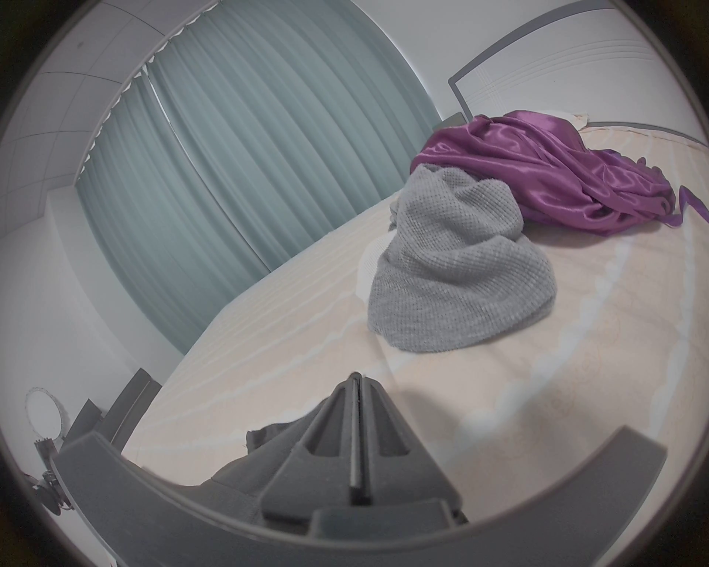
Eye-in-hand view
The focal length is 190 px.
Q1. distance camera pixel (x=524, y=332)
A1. Approximately 9.8 centimeters.

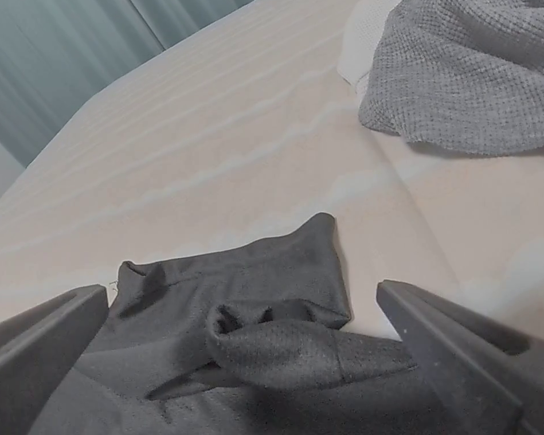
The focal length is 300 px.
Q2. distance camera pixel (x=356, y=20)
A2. Approximately 20.6 centimeters.

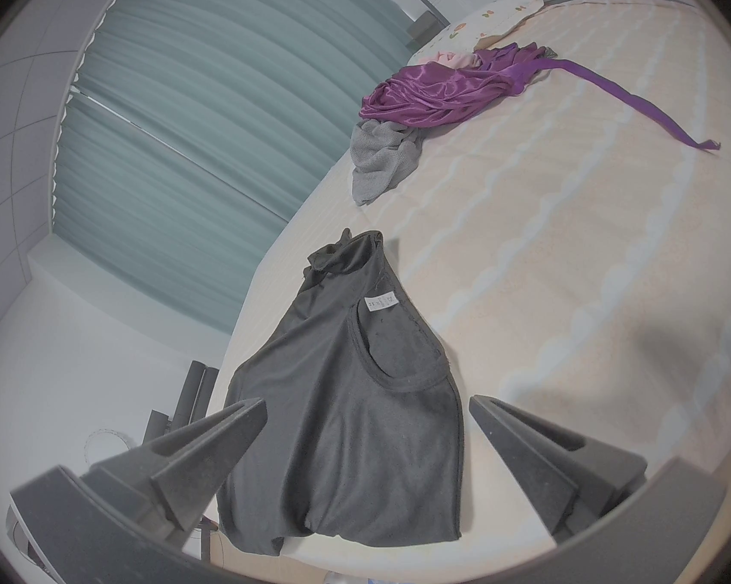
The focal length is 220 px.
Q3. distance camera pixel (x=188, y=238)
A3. Approximately 157.4 centimeters.

